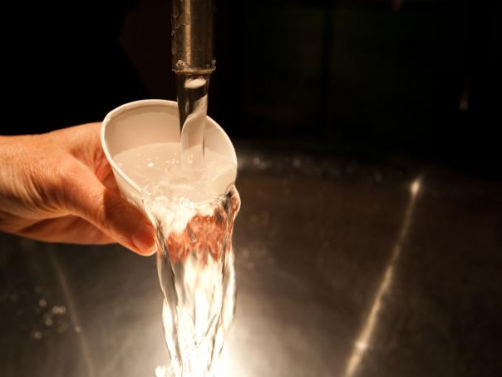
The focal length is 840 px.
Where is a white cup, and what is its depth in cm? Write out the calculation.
Pixel: (155, 131)
Edge pixels: (102, 131), (235, 155)
Size in the image = √((235 − 102)² + (155 − 131)²) = 135 px
Real size ≈ 7.5 cm
Distance from the camera = focal length × real size ÷ size in the image = 840 × 7.5 ÷ 135 = 46.7 cm
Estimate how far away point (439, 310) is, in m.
0.56
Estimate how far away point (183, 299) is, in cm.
45.1
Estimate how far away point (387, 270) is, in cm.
60.7
